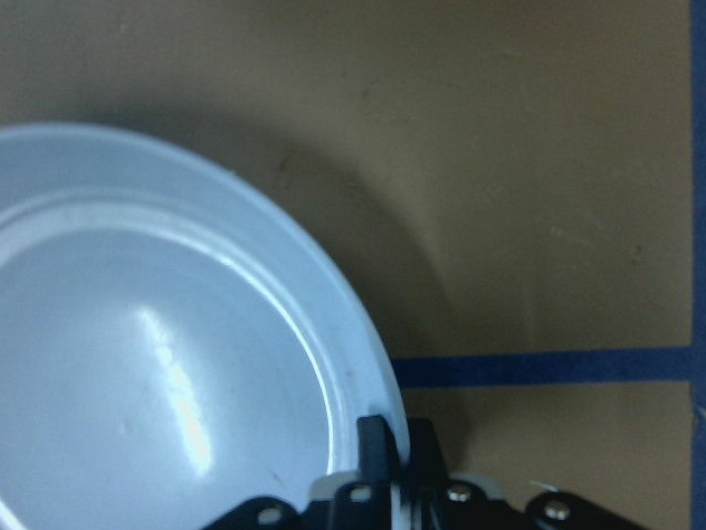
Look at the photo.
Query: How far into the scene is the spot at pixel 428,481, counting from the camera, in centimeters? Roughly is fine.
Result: It's about 12 centimeters away.
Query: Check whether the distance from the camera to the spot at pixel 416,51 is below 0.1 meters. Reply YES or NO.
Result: NO
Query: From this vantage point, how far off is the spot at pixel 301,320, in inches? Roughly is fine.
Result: Estimated at 6 inches.
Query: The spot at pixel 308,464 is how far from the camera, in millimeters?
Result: 164 millimeters from the camera.
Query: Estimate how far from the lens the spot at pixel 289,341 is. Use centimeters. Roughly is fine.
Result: Approximately 16 centimeters.
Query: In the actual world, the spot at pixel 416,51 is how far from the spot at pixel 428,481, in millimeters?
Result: Just about 109 millimeters.
